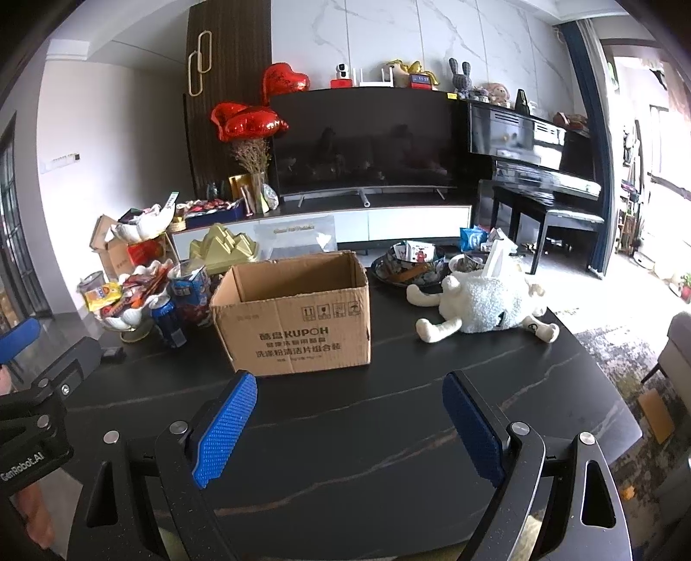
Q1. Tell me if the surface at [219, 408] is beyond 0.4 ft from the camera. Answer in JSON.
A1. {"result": false}

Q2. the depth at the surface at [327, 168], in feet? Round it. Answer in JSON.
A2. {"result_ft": 5}

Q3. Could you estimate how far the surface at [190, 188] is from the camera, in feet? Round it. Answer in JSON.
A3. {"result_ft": 10}

